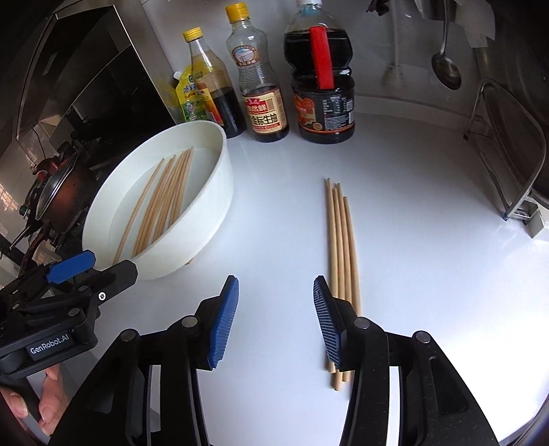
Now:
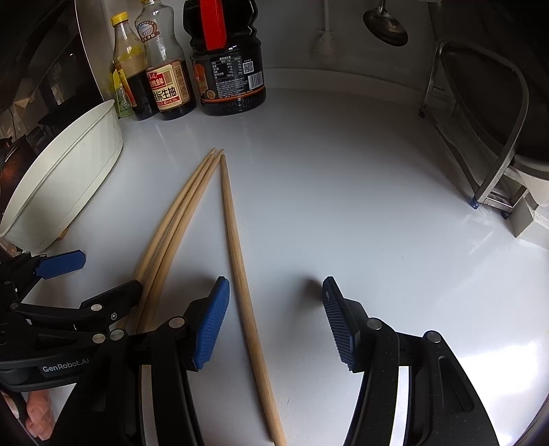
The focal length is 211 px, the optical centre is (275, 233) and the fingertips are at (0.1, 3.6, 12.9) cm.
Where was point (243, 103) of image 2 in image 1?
[342, 134]
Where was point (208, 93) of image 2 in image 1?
[315, 124]
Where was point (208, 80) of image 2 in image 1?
[316, 114]
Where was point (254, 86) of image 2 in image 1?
[351, 121]
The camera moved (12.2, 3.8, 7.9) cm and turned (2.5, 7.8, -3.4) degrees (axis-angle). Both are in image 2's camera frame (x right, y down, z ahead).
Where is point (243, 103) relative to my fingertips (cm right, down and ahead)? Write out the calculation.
In image 1: (342, 134)
Lens distortion: too large to triangulate
Depth by eye ≈ 24.9 cm
Right of the camera ≈ -4.4 cm
Down from the camera ≈ -18.1 cm
Offset = (right, down, depth) - fingertips = (-4.4, -18.1, 24.9) - (0.1, 3.6, 12.9) = (-4.5, -21.7, 12.0) cm
Between the fingers? no
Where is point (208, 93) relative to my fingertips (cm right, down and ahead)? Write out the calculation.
In image 1: (315, 124)
Lens distortion: too large to triangulate
Depth by eye ≈ 23.2 cm
Right of the camera ≈ -9.2 cm
Down from the camera ≈ -19.3 cm
Offset = (right, down, depth) - fingertips = (-9.2, -19.3, 23.2) - (0.1, 3.6, 12.9) = (-9.3, -22.9, 10.3) cm
Between the fingers? no
